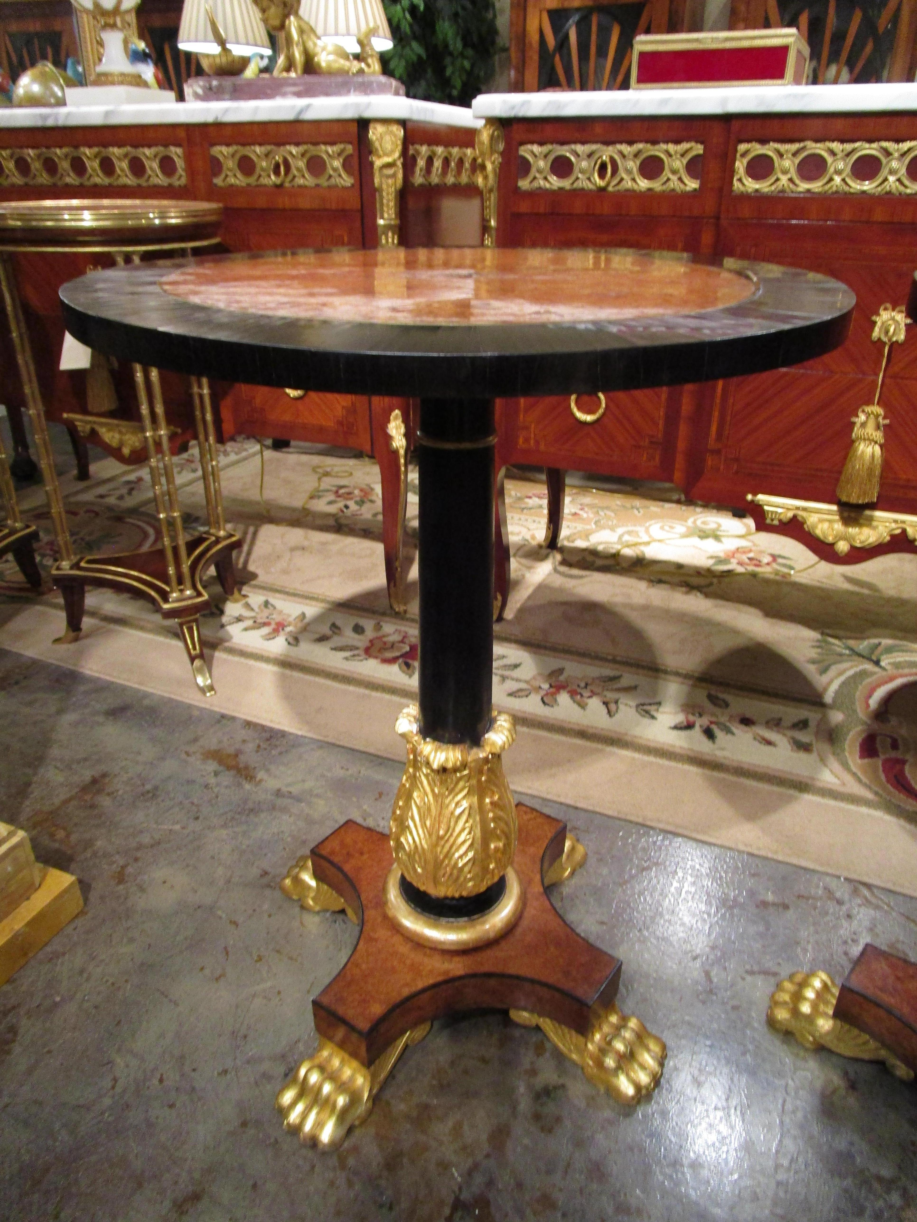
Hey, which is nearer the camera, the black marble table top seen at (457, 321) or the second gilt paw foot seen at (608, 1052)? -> The black marble table top, it seems.
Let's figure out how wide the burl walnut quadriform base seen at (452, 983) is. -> Best guess: 12.8 inches.
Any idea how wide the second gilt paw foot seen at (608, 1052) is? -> I'd put it at 2.8 inches.
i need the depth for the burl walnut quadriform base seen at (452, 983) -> Roughly 42.2 inches from the viewpoint.
